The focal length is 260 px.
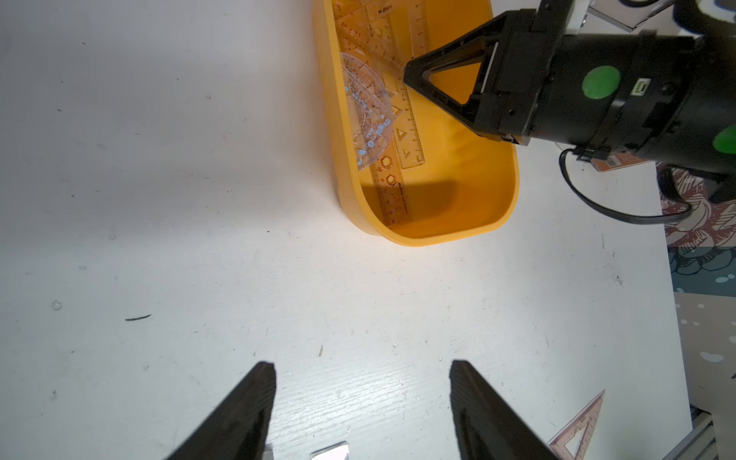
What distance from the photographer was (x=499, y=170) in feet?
0.80

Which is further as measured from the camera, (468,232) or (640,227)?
(640,227)

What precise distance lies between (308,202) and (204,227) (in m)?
0.08

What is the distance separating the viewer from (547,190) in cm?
35.6

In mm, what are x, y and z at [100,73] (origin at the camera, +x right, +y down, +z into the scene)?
(-177, -95, 172)

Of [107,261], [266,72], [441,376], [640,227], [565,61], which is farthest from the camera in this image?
[640,227]

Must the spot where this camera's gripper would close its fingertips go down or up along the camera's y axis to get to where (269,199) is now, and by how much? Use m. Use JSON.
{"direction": "up", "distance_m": 0.070}

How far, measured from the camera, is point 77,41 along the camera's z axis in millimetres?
169

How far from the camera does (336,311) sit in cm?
22.1

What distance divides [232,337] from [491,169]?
0.26m

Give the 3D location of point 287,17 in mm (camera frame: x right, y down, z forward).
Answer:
(-67, -172, 227)

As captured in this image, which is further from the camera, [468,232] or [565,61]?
[468,232]

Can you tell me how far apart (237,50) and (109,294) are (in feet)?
0.62

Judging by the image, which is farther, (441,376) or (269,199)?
(441,376)

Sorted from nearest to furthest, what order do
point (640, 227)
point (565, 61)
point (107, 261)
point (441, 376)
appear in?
point (565, 61) < point (107, 261) < point (441, 376) < point (640, 227)

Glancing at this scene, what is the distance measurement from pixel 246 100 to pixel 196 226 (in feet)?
0.33

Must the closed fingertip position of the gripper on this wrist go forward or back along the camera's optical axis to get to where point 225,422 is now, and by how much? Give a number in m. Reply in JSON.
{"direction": "back", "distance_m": 0.029}

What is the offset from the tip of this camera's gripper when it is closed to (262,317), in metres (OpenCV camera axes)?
(-0.079, 0.016, 0.103)

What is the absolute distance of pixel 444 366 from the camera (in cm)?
26.1

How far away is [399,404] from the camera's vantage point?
0.24 metres

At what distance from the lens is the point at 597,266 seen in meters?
0.39

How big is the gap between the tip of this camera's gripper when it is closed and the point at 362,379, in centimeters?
15.1

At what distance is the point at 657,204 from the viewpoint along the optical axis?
1.595 ft

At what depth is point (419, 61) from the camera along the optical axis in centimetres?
20.4

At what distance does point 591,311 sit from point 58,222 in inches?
22.53

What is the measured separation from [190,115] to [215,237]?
0.09 meters

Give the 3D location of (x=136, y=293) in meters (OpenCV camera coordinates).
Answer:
(-0.150, 0.042, 0.170)
